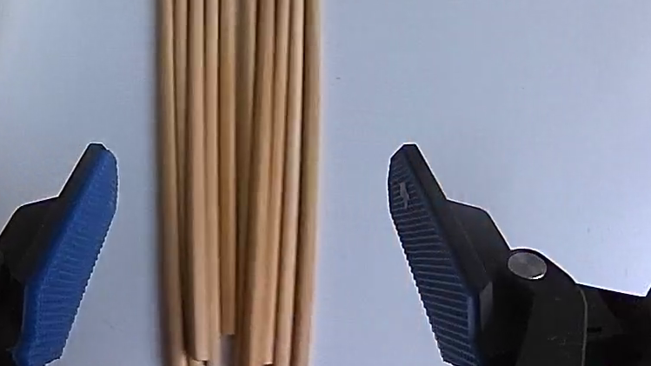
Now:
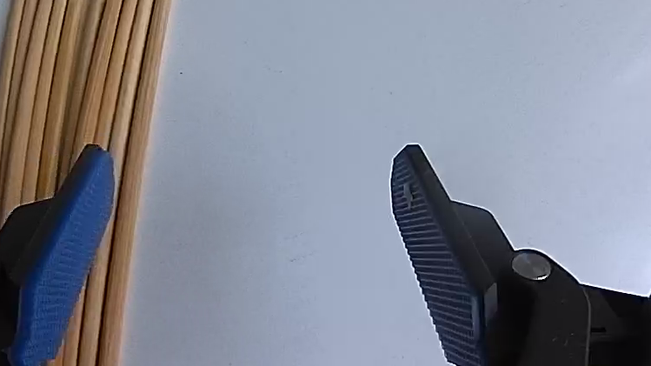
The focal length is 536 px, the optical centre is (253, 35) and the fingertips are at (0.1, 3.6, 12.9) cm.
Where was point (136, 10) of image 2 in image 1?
[290, 24]
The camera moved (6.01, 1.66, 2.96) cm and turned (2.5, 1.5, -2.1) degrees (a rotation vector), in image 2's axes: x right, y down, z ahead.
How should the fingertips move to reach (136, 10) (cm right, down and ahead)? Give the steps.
Same point in image 1: (290, 24)
Lens distortion: small
With the camera's turn undone = (290, 24) rotated by (-2.5, -1.5, 2.1) degrees = (276, 48)
Disparity in x = 276 − 136 = 140 px
Pixels from centre = 276 − 253 = 23 px
Depth = (focal length × move right − pixels from centre × move ahead) / disparity = (536 × 6.01 − 23 × 2.96) / 140 = (3221.36 − 68.08) / 140 = 3153.28 / 140 = 22.5 cm
Right of the camera = (x − centre x) × depth / focal length = (136 − 253) × 22.5 / 536 = -4.9 cm
Down from the camera = (y − centre y) × depth / focal length = (10 − 35) × 22.5 / 536 = -1.0 cm
Offset = (right, down, depth) − fingertips = (-4.9, -1.0, 22.5) − (0.1, 3.6, 12.9) = (-5.0, -4.6, 9.6) cm
Between the fingers? no
